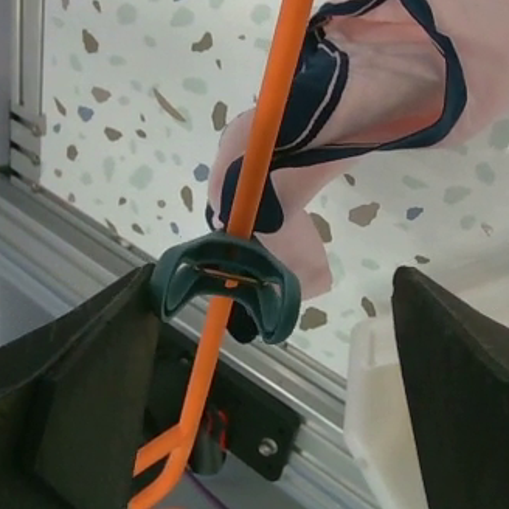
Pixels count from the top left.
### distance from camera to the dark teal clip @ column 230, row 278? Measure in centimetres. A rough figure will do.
~15 centimetres

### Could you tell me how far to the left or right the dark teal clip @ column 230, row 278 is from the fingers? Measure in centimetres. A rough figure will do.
1 centimetre left

